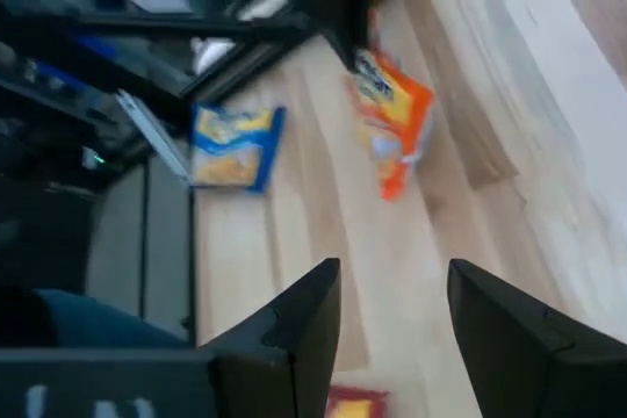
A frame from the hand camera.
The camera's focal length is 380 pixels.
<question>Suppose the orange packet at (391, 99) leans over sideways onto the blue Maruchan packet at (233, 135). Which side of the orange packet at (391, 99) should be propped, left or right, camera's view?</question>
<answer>Left.</answer>
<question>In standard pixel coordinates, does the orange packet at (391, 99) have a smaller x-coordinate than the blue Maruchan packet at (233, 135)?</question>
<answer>No.</answer>
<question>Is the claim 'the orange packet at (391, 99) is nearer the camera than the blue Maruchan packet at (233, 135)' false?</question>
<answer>No.</answer>
